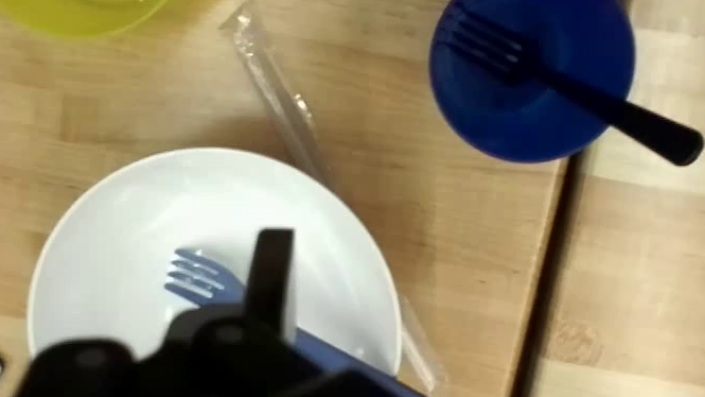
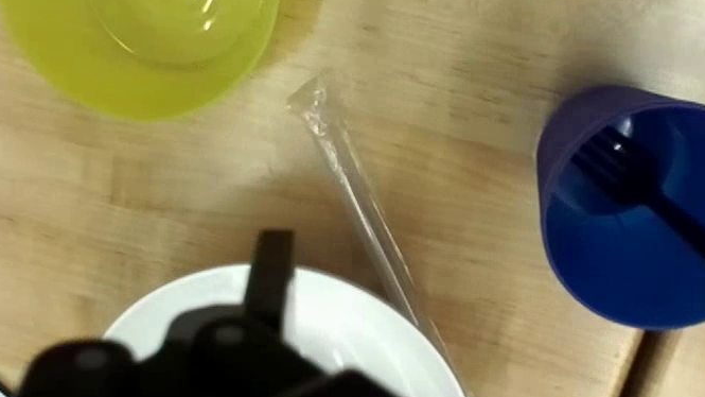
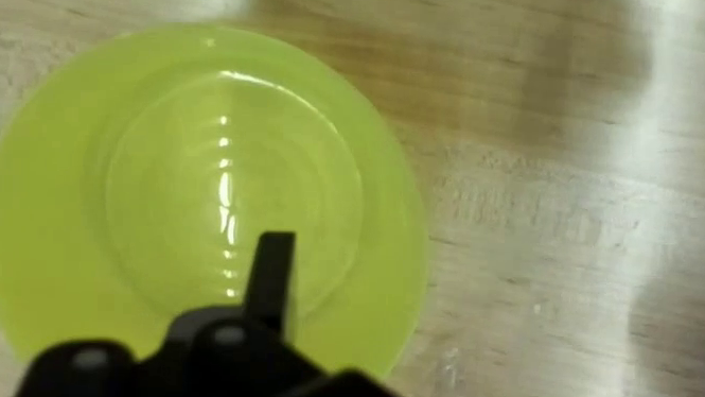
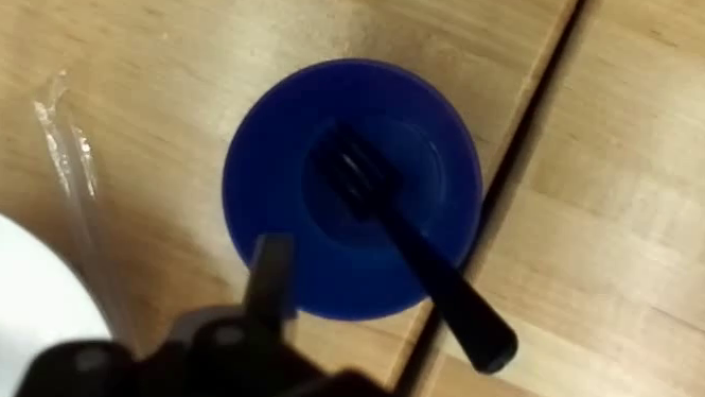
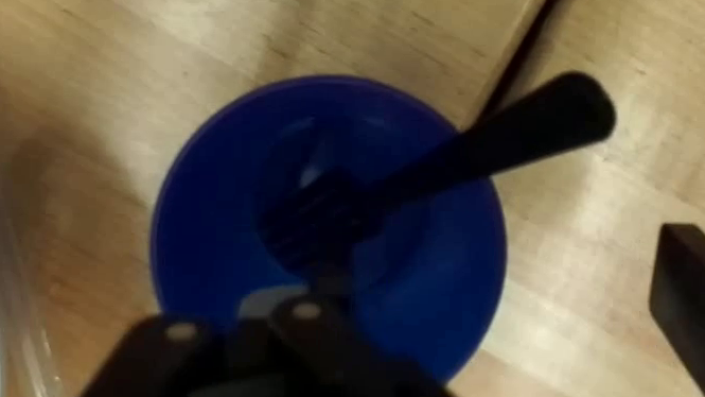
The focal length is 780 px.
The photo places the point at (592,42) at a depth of 26.5 centimeters.
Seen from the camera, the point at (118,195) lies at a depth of 27.5 centimeters.
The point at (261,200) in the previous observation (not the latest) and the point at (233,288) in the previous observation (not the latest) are 7.9 centimeters apart.
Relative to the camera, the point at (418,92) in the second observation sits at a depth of 35.7 centimeters.
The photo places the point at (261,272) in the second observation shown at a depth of 13.9 centimeters.
